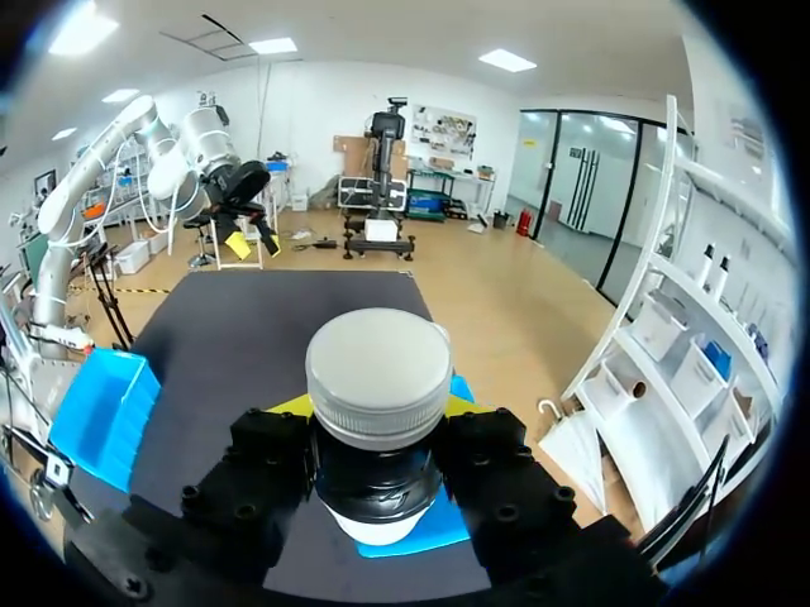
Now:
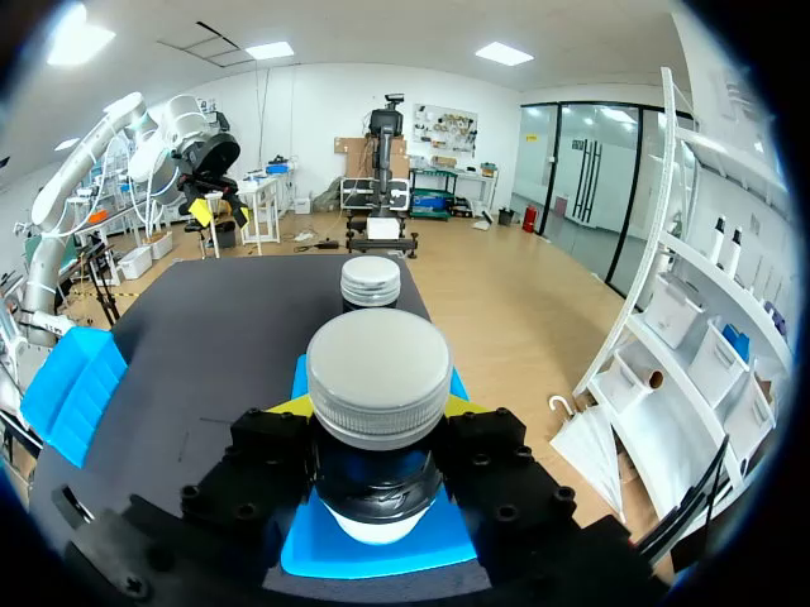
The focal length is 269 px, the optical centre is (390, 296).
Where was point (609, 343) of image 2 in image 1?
[597, 352]
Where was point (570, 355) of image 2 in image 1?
[559, 361]
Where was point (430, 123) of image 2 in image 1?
[430, 124]
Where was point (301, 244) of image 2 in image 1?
[299, 243]
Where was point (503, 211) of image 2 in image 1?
[498, 215]
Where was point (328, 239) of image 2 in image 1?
[326, 239]
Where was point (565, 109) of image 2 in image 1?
[564, 116]
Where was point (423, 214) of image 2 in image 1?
[419, 215]
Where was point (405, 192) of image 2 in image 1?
[402, 193]
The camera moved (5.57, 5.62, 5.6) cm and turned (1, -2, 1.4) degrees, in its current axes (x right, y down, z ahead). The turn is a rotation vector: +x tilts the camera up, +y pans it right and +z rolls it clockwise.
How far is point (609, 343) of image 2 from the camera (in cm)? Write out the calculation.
In image 1: (597, 352)
Lens distortion: too large to triangulate
Estimated depth ≈ 96.4 cm
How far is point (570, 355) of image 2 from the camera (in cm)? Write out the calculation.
In image 1: (559, 361)
Lens distortion: too large to triangulate
Estimated depth ≈ 149.0 cm
